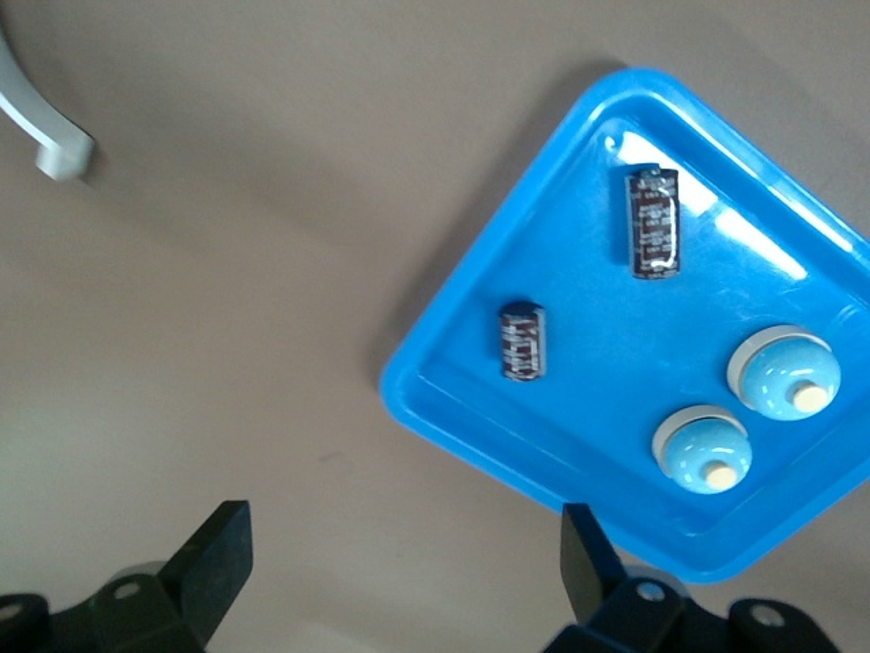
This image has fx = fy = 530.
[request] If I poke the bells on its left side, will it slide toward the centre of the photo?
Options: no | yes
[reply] no
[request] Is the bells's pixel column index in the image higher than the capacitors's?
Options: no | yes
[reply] yes
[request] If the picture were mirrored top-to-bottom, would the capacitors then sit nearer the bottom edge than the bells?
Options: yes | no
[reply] yes
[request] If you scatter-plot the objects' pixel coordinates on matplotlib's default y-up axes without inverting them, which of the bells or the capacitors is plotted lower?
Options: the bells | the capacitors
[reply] the capacitors
